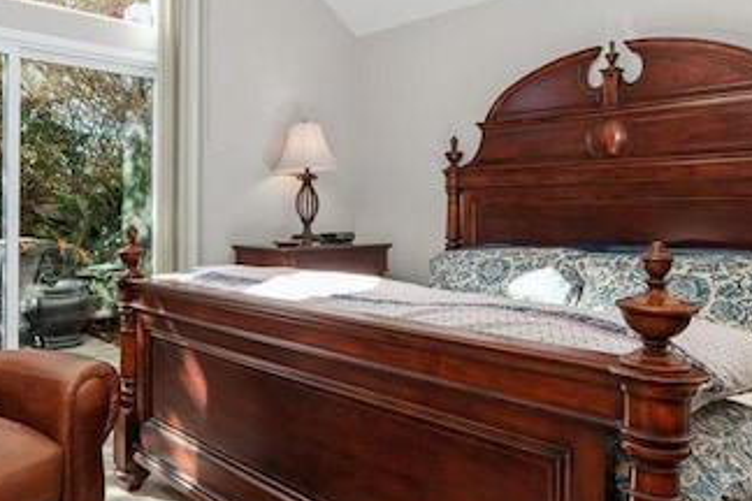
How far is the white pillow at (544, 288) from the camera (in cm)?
305.9
